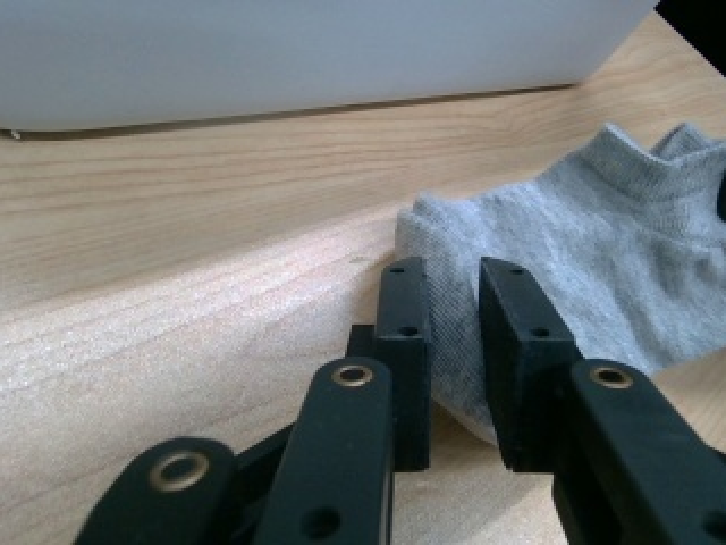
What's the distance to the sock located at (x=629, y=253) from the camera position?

6 in.

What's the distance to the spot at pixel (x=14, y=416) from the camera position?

4 in.

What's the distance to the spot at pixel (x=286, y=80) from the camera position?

6 in.

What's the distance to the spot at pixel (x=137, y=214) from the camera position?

5 in.

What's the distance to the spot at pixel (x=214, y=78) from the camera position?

5 in.

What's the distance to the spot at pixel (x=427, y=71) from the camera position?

7 in.

